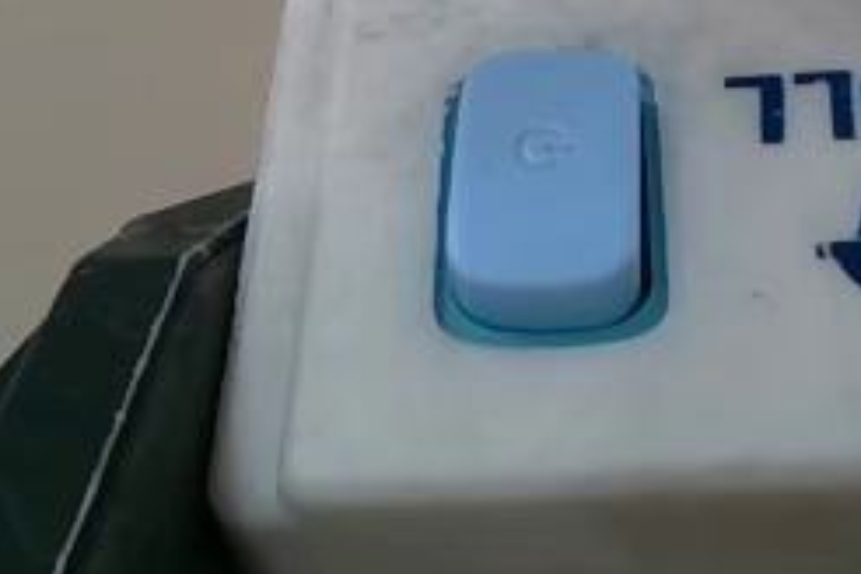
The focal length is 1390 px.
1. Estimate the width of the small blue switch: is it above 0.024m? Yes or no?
No.
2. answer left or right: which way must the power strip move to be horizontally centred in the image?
left
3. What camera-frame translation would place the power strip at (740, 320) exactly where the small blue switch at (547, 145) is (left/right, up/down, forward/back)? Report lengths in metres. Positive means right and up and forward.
[-0.010, 0.009, 0.004]
